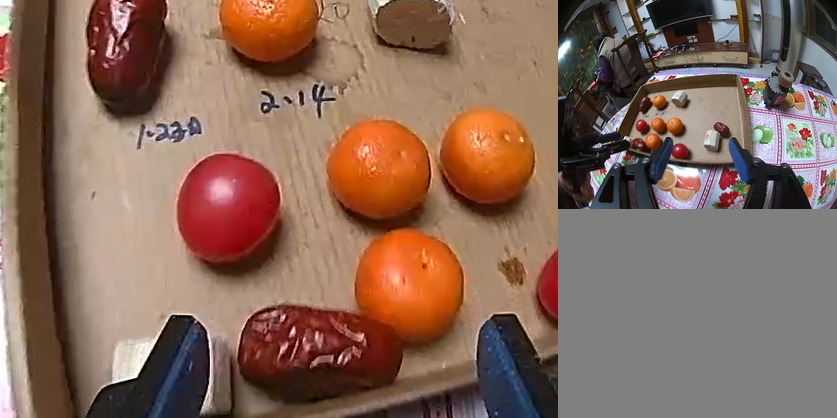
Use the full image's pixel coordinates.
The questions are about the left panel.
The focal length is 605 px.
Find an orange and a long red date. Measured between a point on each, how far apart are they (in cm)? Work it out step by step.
Orange: pixel (409, 286), depth ≈ 17.1 cm
Long red date: pixel (319, 352), depth ≈ 15.3 cm
Offset across the image ≈ 2.9 cm
Depth offset = 17.1 − 15.3 = 1.8 cm
Total distance = √(offset across the image² + depth offset²) = √(2.9² + 1.8²) = 3.4 cm
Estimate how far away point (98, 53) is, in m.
0.19
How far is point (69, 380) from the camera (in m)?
0.16
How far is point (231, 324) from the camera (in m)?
0.18
